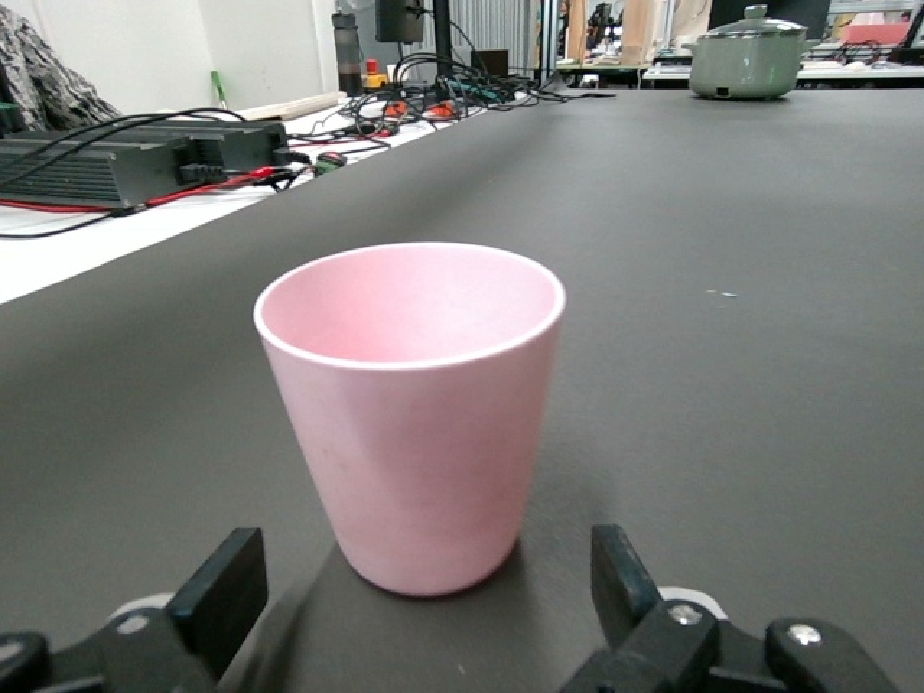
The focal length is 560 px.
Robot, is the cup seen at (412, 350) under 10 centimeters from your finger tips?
yes
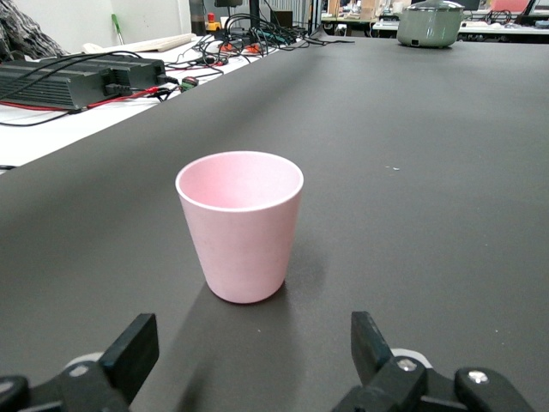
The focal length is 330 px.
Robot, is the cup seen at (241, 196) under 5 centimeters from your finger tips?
no
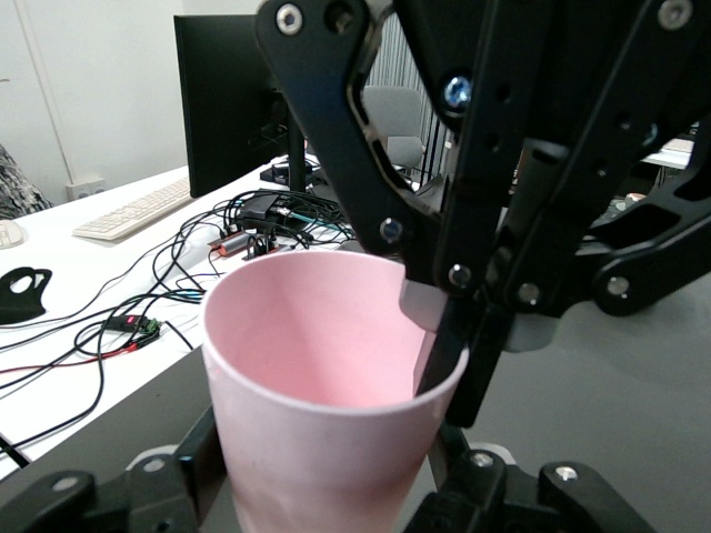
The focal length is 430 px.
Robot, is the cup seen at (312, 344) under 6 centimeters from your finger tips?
yes
